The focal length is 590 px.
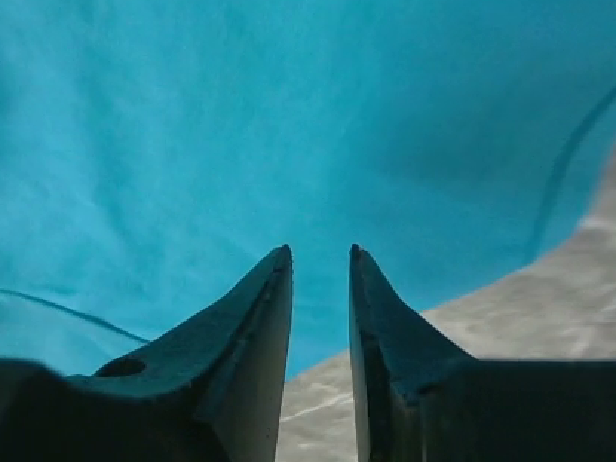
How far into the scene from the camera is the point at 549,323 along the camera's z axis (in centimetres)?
23.0

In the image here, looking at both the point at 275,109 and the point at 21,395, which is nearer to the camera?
the point at 21,395

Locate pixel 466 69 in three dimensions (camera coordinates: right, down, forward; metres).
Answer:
(0.043, -0.044, 0.153)

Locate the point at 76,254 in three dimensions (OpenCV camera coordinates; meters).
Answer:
(-0.090, 0.009, 0.232)

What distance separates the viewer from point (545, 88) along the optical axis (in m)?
0.154

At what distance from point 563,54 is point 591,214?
0.063m

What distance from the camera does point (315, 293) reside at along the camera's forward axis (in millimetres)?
232

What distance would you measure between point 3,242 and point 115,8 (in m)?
0.122

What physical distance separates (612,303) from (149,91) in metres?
0.182

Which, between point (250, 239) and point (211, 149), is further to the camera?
point (250, 239)

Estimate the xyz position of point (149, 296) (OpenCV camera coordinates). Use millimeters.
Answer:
(-65, 27, 246)

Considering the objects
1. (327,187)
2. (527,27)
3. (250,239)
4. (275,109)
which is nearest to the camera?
(527,27)

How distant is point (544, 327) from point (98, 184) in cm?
17.8

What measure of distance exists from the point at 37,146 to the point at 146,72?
0.173 feet

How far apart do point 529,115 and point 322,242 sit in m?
0.084

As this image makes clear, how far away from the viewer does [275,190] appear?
0.636 ft

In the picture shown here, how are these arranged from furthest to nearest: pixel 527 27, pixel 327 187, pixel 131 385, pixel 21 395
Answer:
1. pixel 327 187
2. pixel 527 27
3. pixel 131 385
4. pixel 21 395

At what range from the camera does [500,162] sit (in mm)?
174

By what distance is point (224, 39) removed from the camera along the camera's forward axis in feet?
0.507

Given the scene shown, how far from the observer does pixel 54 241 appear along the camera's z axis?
228 millimetres

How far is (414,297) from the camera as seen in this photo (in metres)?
0.228

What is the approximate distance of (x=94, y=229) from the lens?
22.0cm

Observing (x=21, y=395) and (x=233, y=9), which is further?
(x=233, y=9)
